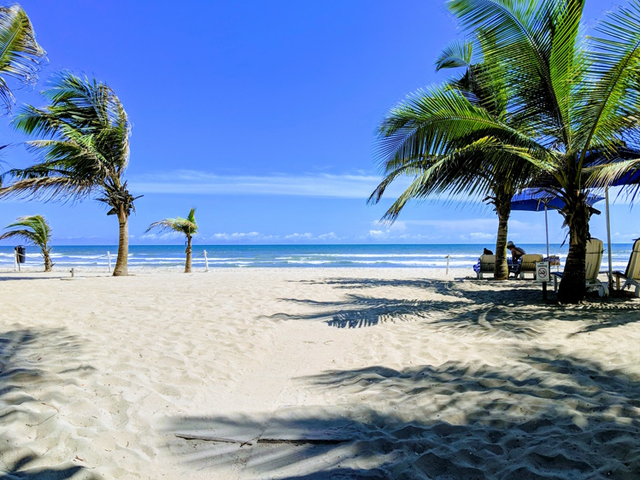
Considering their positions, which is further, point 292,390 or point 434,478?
point 292,390

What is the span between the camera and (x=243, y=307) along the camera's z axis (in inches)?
259

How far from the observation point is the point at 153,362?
3.76m

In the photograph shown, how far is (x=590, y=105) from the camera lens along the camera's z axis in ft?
19.7

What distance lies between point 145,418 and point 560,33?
6.88 m

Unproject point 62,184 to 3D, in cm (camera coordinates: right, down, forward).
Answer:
(-785, -170, 1200)

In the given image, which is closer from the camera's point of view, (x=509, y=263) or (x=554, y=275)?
(x=554, y=275)

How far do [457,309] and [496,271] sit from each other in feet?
19.4

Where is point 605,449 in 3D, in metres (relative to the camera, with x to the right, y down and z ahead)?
(1.55, 1.14, 2.17)

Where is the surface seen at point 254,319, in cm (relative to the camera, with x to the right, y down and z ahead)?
(-97, 117, 582)

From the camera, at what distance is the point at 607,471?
1985 mm

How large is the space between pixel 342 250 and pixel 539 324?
193 ft

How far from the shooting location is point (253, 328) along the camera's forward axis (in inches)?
209

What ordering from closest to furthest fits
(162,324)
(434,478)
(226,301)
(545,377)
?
(434,478) < (545,377) < (162,324) < (226,301)

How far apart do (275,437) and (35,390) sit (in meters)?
1.86

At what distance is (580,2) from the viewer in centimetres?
623

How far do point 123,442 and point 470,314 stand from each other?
201 inches

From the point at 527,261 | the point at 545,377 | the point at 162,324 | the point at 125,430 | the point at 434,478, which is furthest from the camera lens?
the point at 527,261

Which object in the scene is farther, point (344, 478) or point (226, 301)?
point (226, 301)

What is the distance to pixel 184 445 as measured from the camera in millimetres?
2427

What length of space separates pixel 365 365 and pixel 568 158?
5052 mm

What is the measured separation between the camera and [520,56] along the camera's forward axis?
6.05 metres

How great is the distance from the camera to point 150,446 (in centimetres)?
239
